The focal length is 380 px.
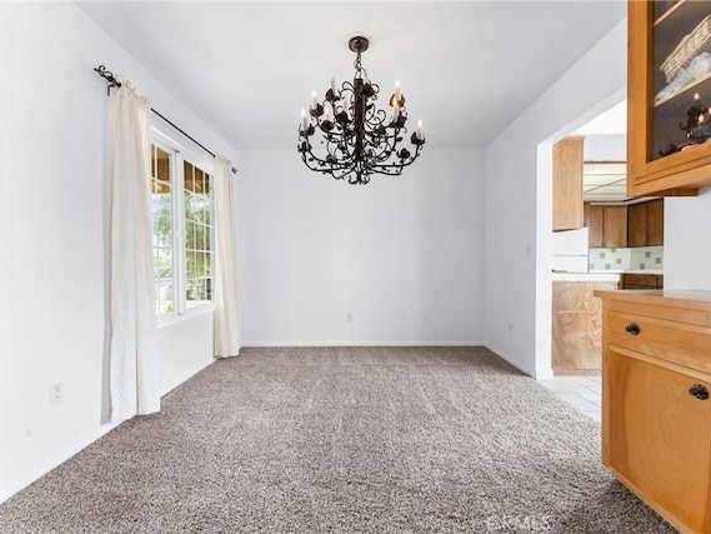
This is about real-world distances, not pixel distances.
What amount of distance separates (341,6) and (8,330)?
239 centimetres

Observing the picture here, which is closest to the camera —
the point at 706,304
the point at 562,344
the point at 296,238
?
the point at 706,304

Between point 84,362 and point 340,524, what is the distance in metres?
1.76

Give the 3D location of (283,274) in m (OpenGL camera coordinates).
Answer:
(-0.96, -0.10, -5.10)

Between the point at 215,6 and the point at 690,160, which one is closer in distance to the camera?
the point at 690,160

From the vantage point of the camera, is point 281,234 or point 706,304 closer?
point 706,304

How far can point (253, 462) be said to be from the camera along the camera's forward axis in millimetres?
2081

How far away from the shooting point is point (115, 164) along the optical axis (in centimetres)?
244

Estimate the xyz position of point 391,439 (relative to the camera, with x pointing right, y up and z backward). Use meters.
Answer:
(0.22, -1.05, -2.35)

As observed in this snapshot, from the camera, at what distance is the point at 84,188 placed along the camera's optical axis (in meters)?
2.27

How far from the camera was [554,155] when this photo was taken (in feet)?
12.1

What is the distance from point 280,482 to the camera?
1888mm

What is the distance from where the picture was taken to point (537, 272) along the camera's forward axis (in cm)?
362

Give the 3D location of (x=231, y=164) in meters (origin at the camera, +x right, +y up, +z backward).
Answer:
(-1.53, 1.27, -4.75)

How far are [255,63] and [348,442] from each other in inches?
105

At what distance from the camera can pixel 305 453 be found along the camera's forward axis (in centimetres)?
217

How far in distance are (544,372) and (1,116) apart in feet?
13.7

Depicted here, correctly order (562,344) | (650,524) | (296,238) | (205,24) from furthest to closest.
1. (296,238)
2. (562,344)
3. (205,24)
4. (650,524)

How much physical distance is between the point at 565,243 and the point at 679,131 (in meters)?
4.87

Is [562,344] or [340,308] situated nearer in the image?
[562,344]

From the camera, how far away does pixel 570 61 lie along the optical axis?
2.81 m

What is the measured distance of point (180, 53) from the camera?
267 cm

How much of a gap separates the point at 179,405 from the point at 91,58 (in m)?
2.41
